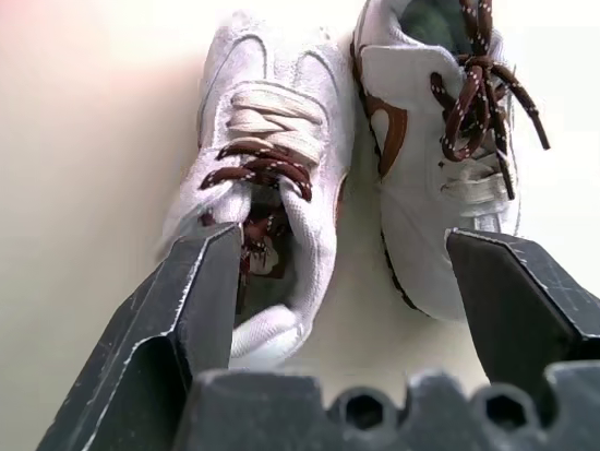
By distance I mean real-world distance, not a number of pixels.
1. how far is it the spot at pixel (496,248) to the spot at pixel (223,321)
Straight-line distance, the spot at pixel (496,248) to the spot at pixel (223,321): 2.2 in.
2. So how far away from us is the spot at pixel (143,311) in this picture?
Judging by eye, the spot at pixel (143,311) is 2.6 in from the camera.
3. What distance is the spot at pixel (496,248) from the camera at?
The camera sees the spot at pixel (496,248) at a depth of 3.2 in.
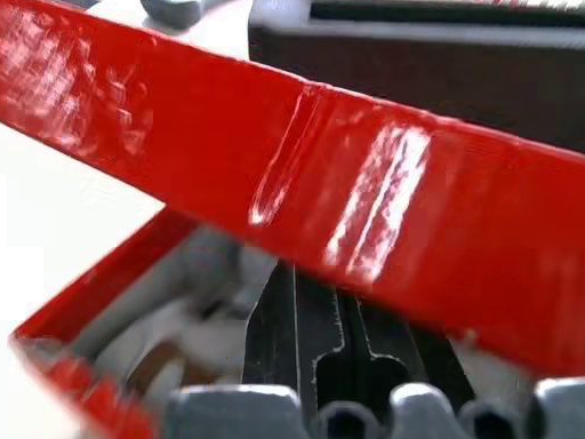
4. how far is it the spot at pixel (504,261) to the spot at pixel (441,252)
Straight-line distance, the spot at pixel (504,261) to the spot at pixel (441,252): 0.4 in.
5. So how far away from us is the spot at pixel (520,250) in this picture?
Judging by eye, the spot at pixel (520,250) is 2.9 in from the camera.
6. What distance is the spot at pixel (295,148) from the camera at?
The camera sees the spot at pixel (295,148) at a depth of 2.9 in.
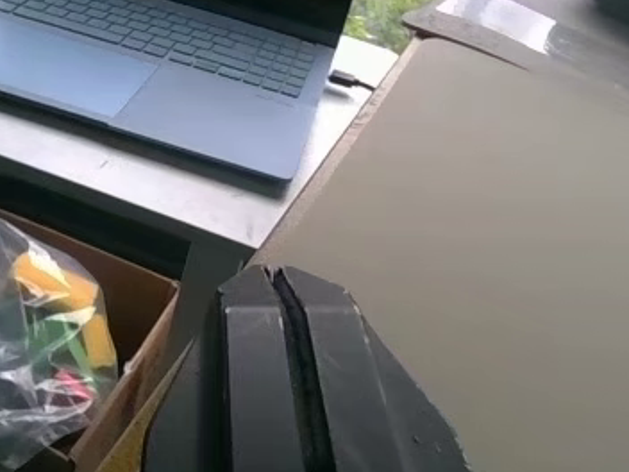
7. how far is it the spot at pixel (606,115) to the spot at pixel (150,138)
Straight-line distance, the spot at pixel (606,115) to the spot at pixel (150,138): 10.2 in.
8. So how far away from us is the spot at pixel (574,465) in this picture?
Judging by eye, the spot at pixel (574,465) is 5.2 in from the camera.
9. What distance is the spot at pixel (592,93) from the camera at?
The camera sees the spot at pixel (592,93) at a depth of 11.4 in.
